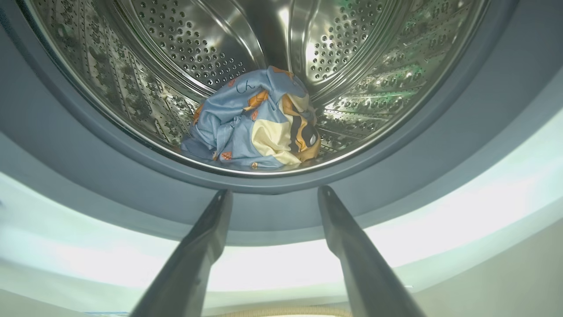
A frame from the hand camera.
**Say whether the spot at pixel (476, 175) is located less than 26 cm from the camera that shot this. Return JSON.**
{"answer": true}

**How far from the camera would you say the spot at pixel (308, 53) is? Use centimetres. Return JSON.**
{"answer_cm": 40.7}

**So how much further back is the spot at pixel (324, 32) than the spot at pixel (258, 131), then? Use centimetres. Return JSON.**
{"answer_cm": 14.6}

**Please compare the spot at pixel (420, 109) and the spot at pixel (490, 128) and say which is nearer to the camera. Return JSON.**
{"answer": "spot at pixel (490, 128)"}

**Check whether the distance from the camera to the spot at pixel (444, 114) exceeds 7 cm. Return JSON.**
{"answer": true}

